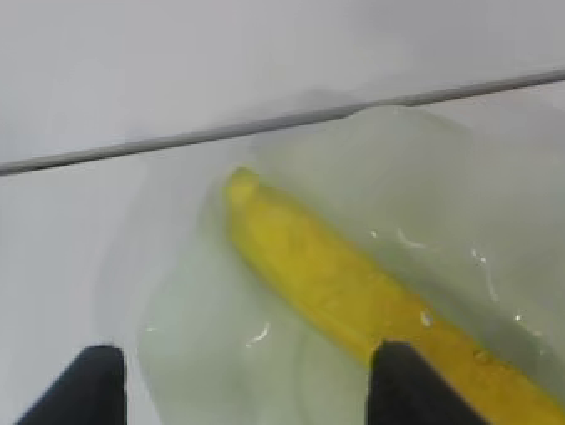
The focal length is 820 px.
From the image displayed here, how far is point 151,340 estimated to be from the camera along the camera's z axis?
1.094 feet

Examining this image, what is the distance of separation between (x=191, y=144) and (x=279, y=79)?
0.056m

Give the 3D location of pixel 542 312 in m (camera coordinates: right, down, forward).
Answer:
(0.116, 0.044, 0.379)

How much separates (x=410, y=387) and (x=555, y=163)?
0.899 feet

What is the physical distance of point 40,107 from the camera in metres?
0.408

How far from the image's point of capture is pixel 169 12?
42.3 cm

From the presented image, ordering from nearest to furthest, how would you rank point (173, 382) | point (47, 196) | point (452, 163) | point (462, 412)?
point (462, 412), point (173, 382), point (452, 163), point (47, 196)

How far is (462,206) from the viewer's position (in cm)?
37.7

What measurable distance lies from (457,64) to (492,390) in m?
0.166

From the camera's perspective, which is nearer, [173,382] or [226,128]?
[173,382]

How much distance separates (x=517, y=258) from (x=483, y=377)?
0.062m

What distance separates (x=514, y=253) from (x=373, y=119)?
9.0 centimetres

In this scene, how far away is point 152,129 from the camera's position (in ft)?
1.337

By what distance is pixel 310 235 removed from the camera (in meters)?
0.344

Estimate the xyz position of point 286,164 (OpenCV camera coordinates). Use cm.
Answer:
(0.2, -2.0, 34.8)

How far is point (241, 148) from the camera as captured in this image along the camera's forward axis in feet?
1.328

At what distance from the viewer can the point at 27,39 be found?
0.417 m

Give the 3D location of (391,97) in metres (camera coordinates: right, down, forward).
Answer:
(0.055, -0.058, 0.416)

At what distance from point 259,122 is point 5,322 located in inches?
6.11

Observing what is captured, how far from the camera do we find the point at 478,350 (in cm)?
35.4

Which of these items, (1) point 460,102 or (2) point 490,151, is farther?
(1) point 460,102

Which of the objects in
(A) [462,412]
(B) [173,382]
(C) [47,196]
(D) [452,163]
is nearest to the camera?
(A) [462,412]
